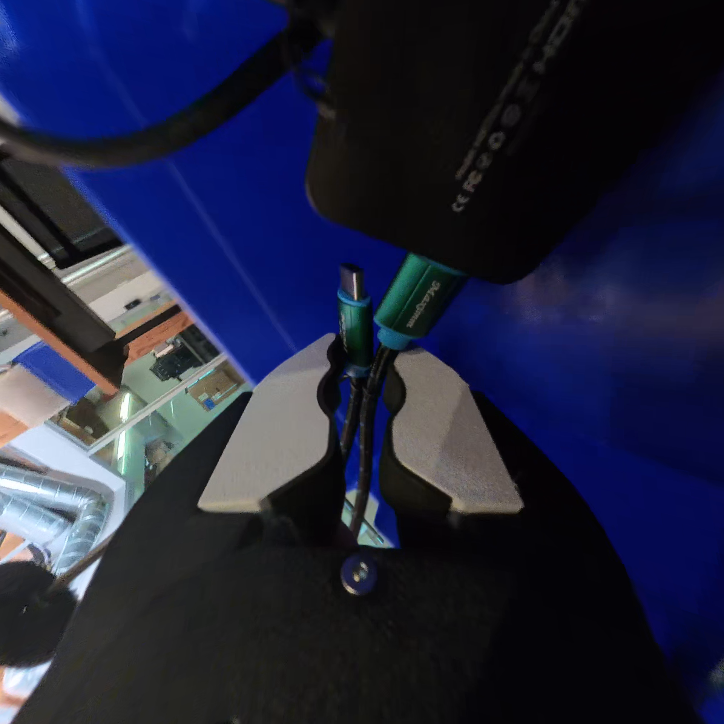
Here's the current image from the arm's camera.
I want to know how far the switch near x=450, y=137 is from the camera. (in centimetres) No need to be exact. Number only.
5

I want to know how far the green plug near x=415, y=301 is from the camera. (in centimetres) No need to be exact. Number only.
9

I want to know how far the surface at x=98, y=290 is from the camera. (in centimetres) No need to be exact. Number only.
306

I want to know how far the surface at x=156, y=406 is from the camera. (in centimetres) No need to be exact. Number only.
324

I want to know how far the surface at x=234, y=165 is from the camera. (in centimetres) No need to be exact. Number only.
11

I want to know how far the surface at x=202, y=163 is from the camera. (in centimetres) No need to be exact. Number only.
10

